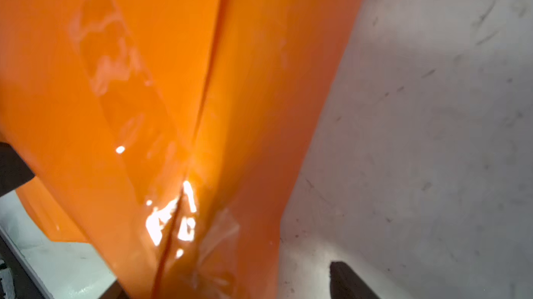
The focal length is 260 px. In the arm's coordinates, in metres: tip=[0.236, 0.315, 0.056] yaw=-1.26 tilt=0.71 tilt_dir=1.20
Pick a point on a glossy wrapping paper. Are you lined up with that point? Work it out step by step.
Glossy wrapping paper: pixel (165, 27)
Going straight down, the gripper lands at: (279, 237)
Error right in the picture ≈ 0.007 m (measured parallel to the ground, though from here the point appears left of the landing spot)
Error up in the picture ≈ 0.073 m
Picture right, in the arm's axes = (cos(yaw), sin(yaw)) = (cos(-1.26), sin(-1.26)) = (0.306, -0.952)
Picture up, in the arm's axes = (-sin(yaw), cos(yaw)) = (0.952, 0.306)
Move = error right × picture right + error up × picture up = 0.007 × (0.306, -0.952) + 0.073 × (0.952, 0.306) = (0.072, 0.016) m
Goal = tip + move = (0.236, 0.315) + (0.072, 0.016) = (0.308, 0.331) m
Distance to move = √(0.072² + 0.016²) = 0.074 m
Lined up (within 0.02 m)? 0.074 ≥ 0.02, so no
